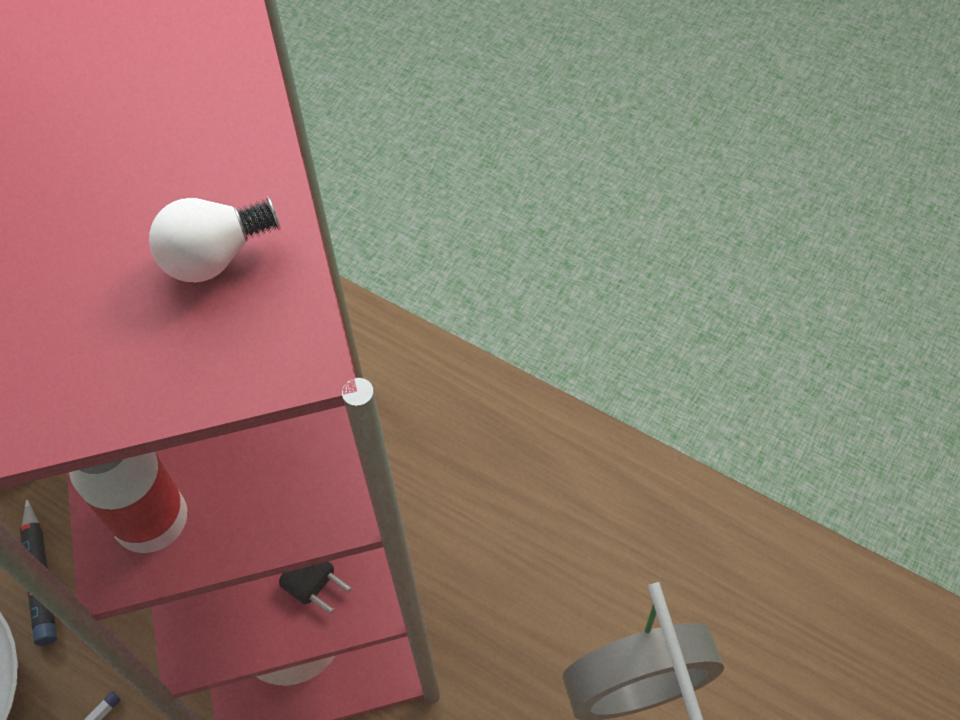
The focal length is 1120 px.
**Give the depth of the bulb near column 205, row 235 relative to the camera. Answer in cm. Round it. Say it as you would aloud.**
Forty-nine centimetres.

**Please tell me the depth of the bottle near column 134, row 501 as seen from the camera. Answer in cm. Round it. Say it as you would aloud.**
Fifty-seven centimetres.

**Which is nearest the camera out of the spot at column 9, row 651 and the plug near column 311, row 583?**
The plug near column 311, row 583.

**If I'm looking through this camera, how far away is the spot at column 153, row 477? Answer in cm. Round it. Say it as you would aloud.**
Fifty-eight centimetres.

**Range to the spot at column 154, row 376? Answer in cm. Round it. Say it as you would aloud.**
Forty-nine centimetres.

**I'd like the distance from the camera to the spot at column 9, row 682. Answer in cm. Round it. Say it as you would aloud.**
Ninety-one centimetres.

**Can you estimate how far the bulb near column 205, row 235 is from the bottle near column 134, row 501? Answer in cm. Round it. Say it as you would aloud.**
Sixteen centimetres.

